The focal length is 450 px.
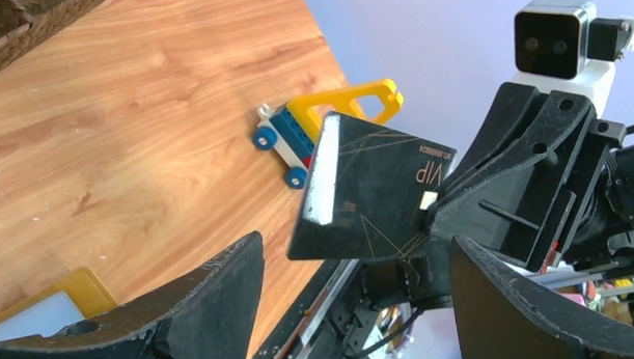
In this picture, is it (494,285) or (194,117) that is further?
(194,117)

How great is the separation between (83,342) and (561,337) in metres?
0.07

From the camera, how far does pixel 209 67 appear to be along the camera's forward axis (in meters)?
0.53

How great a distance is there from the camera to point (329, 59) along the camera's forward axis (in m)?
0.75

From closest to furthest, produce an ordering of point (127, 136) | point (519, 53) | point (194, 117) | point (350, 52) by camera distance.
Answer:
point (519, 53), point (127, 136), point (194, 117), point (350, 52)

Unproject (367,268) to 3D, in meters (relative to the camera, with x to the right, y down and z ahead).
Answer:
(0.070, 0.120, 0.603)

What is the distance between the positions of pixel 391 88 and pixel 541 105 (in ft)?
0.78

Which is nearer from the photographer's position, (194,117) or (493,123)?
(493,123)

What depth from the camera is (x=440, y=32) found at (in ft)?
2.35

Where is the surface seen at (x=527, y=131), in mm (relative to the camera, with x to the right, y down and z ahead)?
(115, -26, 236)

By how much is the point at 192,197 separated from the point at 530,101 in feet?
1.06

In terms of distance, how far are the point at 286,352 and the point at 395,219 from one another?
34.2 centimetres

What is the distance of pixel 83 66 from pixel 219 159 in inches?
5.89

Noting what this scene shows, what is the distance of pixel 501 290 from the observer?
0.09m

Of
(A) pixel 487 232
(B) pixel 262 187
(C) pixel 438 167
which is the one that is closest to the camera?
(C) pixel 438 167

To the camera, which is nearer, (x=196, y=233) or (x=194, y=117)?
(x=196, y=233)

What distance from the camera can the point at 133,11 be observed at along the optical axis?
46.8 cm

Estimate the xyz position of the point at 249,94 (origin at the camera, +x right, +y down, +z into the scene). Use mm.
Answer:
(-81, -104, 564)

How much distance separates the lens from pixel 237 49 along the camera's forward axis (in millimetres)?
575

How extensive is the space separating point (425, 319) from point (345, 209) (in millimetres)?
616

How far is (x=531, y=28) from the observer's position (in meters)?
0.26

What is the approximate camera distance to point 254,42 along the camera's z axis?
607mm

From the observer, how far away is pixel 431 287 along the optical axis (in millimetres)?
521
